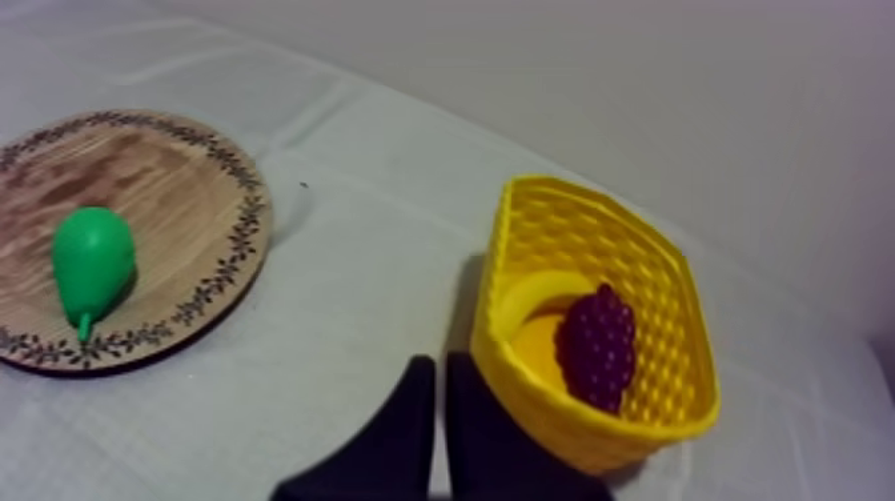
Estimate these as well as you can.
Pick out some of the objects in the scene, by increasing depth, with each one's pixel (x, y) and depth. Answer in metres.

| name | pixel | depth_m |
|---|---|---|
| green toy pear | [93, 257] | 0.271 |
| purple grape bunch | [596, 355] | 0.390 |
| round wooden plate | [197, 208] | 0.394 |
| yellow banana | [532, 293] | 0.417 |
| yellow basket | [541, 223] | 0.438 |

